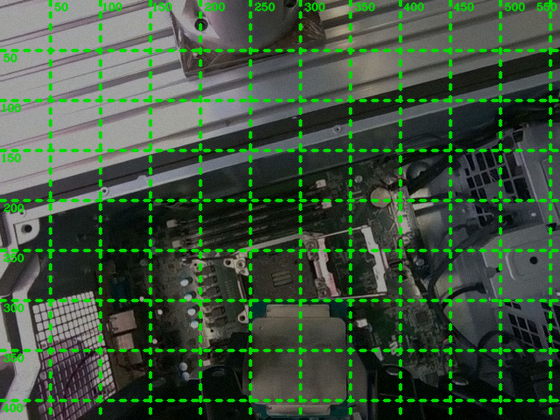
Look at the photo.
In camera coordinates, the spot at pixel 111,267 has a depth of 32cm.
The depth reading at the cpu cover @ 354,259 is 34cm.
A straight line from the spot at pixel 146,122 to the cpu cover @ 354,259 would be 26cm long.
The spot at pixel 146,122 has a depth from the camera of 38cm.
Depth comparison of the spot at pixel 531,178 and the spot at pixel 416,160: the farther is the spot at pixel 416,160.
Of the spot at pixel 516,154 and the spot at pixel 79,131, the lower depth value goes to the spot at pixel 516,154.
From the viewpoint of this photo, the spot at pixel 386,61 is 37cm away.
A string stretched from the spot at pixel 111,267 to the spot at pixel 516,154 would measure 36cm.
